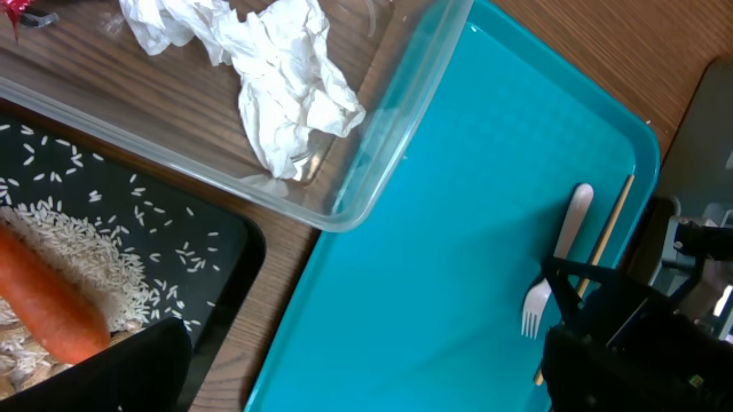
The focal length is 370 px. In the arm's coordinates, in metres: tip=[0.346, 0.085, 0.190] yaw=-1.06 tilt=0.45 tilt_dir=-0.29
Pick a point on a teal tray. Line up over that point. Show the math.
Teal tray: pixel (397, 339)
Spot straight below the gripper: (280, 213)
Offset right in the image ≈ 0.100 m
Offset up in the image ≈ -0.118 m
Image right, in the arm's axes = (cos(yaw), sin(yaw)) = (cos(-1.06), sin(-1.06)) = (0.489, -0.872)
Image up, in the arm's axes = (-sin(yaw), cos(yaw)) = (0.872, 0.489)
Move = offset right × image right + offset up × image up = 0.100 × (0.489, -0.872) + (-0.118) × (0.872, 0.489) = (-0.054, -0.145) m
Target = tip + move = (0.346, 0.085) + (-0.054, -0.145) = (0.292, -0.060) m
Length of the move = √((-0.054)² + (-0.145)²) = 0.155 m
Lined up to begin with (within 0.02 m)? 0.155 ≥ 0.02, so no
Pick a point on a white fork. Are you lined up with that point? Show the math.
White fork: pixel (538, 295)
Spot straight below the gripper: (280, 213)
Offset right in the image ≈ 0.245 m
Offset up in the image ≈ -0.090 m
Image right, in the arm's axes = (cos(yaw), sin(yaw)) = (cos(-1.06), sin(-1.06)) = (0.489, -0.872)
Image up, in the arm's axes = (-sin(yaw), cos(yaw)) = (0.872, 0.489)
Move = offset right × image right + offset up × image up = 0.245 × (0.489, -0.872) + (-0.090) × (0.872, 0.489) = (0.041, -0.258) m
Target = tip + move = (0.346, 0.085) + (0.041, -0.258) = (0.387, -0.173) m
Length of the move = √(0.041² + (-0.258)²) = 0.261 m
Lined up (within 0.02 m)? 0.261 ≥ 0.02, so no
